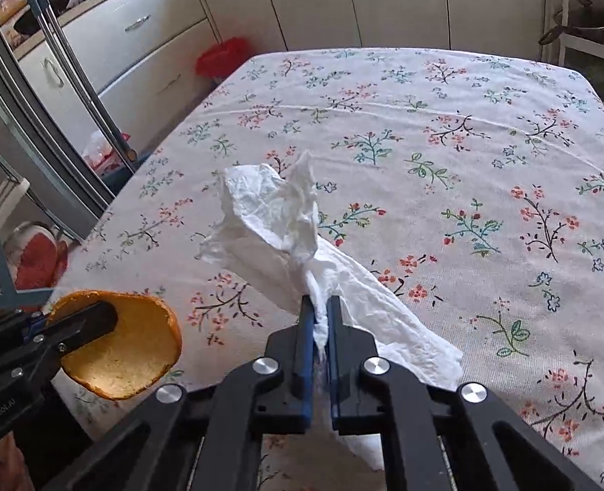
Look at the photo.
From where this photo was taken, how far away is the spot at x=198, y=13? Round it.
The photo places the spot at x=198, y=13 at a depth of 112 centimeters.
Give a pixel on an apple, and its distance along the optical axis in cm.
I don't see the apple anywhere in the frame.
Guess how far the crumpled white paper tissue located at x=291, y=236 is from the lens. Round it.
In this image, the depth of the crumpled white paper tissue located at x=291, y=236 is roughly 13 centimeters.
